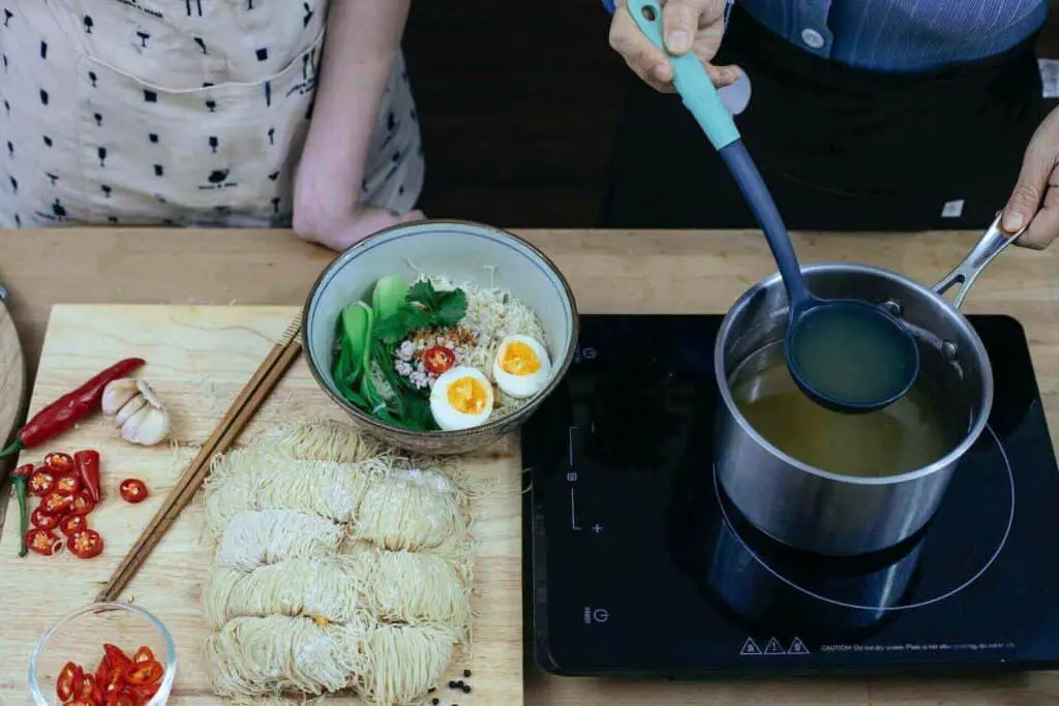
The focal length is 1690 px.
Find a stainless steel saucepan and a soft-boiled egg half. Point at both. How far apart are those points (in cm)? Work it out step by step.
Stainless steel saucepan: pixel (838, 495), depth ≈ 99.4 cm
Soft-boiled egg half: pixel (460, 398), depth ≈ 111.5 cm
Gap in the image plane ≈ 23.3 cm
Depth gap = 111.5 − 99.4 = 12.1 cm
Total distance = √(gap in the image plane² + depth gap²) = √(23.3² + 12.1²) = 26.3 cm
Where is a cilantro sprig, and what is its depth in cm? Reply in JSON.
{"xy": [423, 312], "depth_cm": 114.9}
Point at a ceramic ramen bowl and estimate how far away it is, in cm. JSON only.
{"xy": [458, 267], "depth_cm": 117.8}
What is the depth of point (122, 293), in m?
1.223
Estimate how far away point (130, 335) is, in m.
1.183
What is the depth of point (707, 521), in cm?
108.2
